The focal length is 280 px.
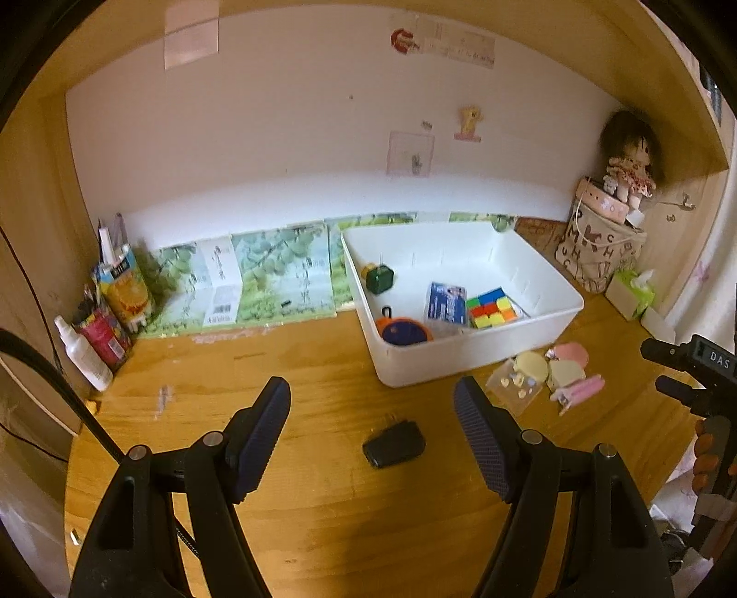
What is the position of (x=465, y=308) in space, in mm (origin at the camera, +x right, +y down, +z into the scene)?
(133, 2, 375)

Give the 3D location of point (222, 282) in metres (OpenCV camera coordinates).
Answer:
(-0.254, -0.043, 0.444)

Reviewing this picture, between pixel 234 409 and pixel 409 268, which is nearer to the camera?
pixel 234 409

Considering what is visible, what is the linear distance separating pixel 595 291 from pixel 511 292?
0.241 metres

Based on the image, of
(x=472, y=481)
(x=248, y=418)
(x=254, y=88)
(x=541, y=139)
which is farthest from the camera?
(x=541, y=139)

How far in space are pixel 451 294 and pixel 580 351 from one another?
0.229m

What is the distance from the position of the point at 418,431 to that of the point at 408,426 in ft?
0.038

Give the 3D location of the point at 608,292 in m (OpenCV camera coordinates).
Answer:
(0.531, -0.034, 0.460)

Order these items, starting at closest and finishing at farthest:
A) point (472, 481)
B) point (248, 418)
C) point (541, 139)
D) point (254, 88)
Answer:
point (248, 418) → point (472, 481) → point (254, 88) → point (541, 139)

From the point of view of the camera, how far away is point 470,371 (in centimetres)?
34.0

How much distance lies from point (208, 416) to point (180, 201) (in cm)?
30.8

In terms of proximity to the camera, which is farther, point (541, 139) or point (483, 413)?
point (541, 139)

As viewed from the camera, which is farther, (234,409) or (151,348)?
(151,348)

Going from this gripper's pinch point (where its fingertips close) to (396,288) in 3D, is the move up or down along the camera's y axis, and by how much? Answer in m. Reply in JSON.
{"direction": "up", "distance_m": 0.065}

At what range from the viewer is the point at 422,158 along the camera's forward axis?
38.0 cm

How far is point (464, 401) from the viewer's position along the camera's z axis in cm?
10.3

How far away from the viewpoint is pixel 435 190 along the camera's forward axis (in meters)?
0.421

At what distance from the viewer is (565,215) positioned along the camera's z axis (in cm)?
50.2

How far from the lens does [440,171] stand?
1.313 ft

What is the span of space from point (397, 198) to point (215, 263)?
1.033ft

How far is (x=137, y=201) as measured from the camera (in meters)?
0.305

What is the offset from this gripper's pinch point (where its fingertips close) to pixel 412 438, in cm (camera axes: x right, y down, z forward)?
(4.3, 9.4, 12.3)

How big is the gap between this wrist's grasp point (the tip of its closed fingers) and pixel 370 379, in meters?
0.206

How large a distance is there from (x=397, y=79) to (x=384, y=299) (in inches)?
12.97

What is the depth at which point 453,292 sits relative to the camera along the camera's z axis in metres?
0.399

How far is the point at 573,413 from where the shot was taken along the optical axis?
284 millimetres

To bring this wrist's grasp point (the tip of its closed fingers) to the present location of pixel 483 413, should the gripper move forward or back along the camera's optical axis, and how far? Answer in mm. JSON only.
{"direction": "back", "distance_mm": 44}
